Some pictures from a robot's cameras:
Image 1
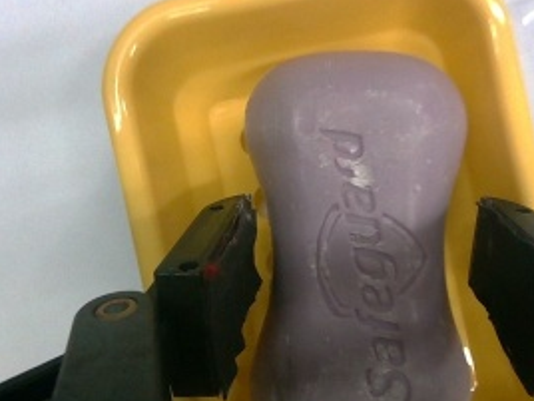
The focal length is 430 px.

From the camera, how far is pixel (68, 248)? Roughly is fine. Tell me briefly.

Around 13 centimetres.

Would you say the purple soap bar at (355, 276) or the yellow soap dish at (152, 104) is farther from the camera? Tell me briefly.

The farther one is the yellow soap dish.

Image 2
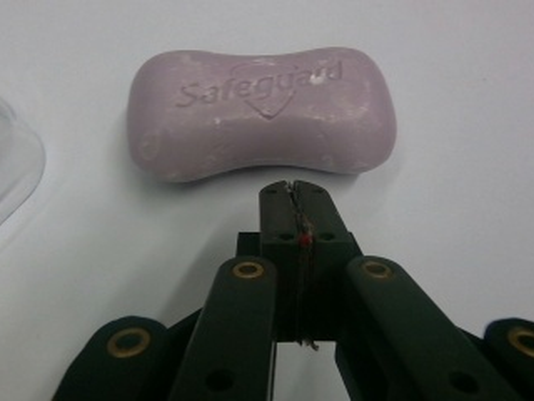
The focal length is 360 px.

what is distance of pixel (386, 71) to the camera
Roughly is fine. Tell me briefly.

I'd say 17 centimetres.

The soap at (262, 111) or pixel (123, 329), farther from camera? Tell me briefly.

The soap at (262, 111), by depth.

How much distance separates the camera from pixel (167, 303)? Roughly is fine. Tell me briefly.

I'd say 12 centimetres.

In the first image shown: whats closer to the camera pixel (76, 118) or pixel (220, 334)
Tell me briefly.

pixel (220, 334)

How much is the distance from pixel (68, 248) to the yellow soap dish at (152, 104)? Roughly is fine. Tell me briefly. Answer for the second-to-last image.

About 6 centimetres apart.

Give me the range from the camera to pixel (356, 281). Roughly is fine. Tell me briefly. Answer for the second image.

That's 7 centimetres.

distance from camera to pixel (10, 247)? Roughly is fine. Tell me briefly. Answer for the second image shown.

It's about 12 centimetres away.

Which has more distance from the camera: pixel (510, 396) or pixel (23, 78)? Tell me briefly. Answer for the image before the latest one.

It would be pixel (23, 78).

